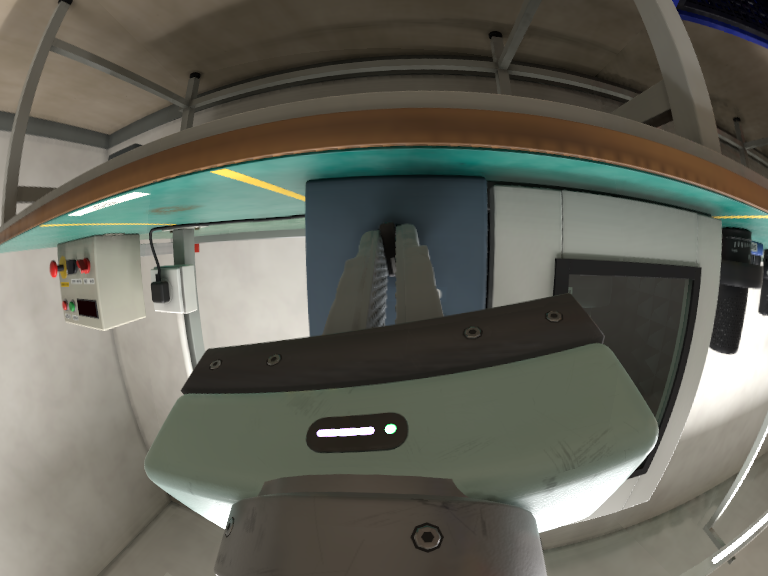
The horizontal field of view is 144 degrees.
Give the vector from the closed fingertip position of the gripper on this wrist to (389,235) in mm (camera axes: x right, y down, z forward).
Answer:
(-2, -5, -9)

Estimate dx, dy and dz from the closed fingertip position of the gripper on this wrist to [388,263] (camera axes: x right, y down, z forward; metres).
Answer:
(-0.002, 0.011, -0.007)

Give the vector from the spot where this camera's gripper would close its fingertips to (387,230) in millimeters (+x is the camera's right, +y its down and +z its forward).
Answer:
(-3, -8, -10)

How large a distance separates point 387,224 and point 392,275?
30 millimetres

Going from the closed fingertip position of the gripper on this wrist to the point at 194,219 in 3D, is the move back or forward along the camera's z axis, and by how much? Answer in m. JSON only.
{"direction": "forward", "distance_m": 0.214}

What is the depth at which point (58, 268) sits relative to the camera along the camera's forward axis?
39.9 cm

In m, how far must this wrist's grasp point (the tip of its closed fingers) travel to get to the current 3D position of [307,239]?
0.06

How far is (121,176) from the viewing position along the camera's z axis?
0.15m

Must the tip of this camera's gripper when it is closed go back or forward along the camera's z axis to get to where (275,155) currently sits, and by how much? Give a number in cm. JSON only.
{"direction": "back", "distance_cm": 4.0}

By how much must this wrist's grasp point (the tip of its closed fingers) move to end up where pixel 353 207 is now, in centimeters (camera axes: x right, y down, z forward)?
(-2.5, -2.8, 1.3)

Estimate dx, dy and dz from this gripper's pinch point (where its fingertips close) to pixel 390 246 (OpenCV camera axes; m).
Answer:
(-0.001, 0.002, -0.008)

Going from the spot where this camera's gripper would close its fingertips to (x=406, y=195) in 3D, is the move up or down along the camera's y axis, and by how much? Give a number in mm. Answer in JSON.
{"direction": "up", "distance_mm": 35}

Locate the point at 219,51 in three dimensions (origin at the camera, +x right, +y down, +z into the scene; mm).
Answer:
(-644, -925, 817)

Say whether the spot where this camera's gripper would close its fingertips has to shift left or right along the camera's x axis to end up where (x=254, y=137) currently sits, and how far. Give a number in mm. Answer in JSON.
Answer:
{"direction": "left", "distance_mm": 75}

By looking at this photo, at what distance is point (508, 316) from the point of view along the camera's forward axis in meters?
0.07

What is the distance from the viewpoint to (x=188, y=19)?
57.6cm

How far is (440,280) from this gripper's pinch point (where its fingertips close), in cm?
4.1

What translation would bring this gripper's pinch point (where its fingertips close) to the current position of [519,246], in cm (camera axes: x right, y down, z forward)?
(8.6, -0.2, 0.5)
